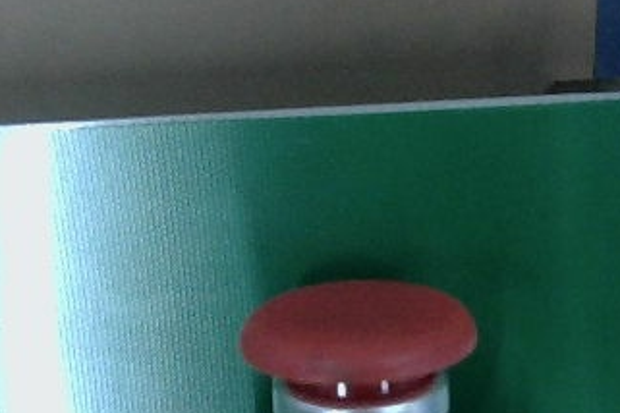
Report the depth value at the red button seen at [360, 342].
about 14.2 centimeters

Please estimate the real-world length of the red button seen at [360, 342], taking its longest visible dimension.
about 3.9 centimeters

